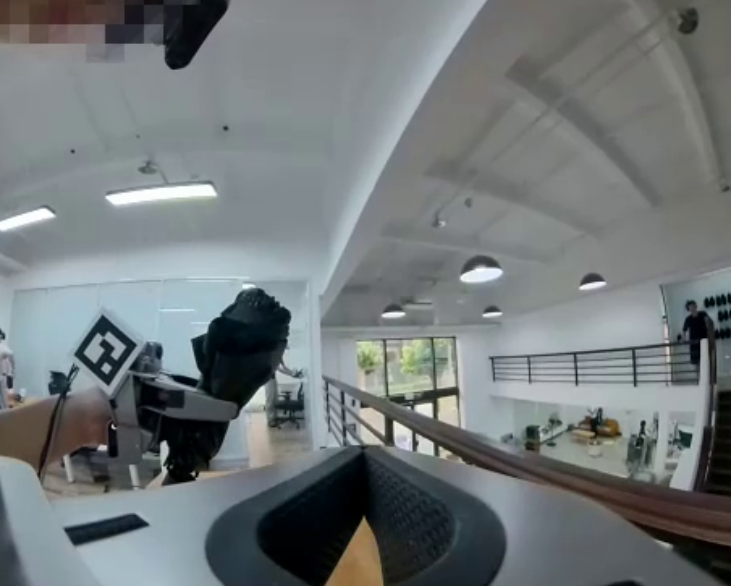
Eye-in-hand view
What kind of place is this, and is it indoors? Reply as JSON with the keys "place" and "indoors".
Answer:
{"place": "office-like building with an upper level", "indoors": true}
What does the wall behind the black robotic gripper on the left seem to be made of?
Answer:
It seems to be made of glass panels.
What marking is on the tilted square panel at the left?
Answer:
A black and white fiducial-style square pattern
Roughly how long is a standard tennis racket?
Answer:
A standard adult tennis racket is about 69 centimetres (27 inches) long.
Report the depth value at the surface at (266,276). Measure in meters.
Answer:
3.36 m
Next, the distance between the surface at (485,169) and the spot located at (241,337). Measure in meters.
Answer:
3.76 m
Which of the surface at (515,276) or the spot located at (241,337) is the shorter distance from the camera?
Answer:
the spot located at (241,337)
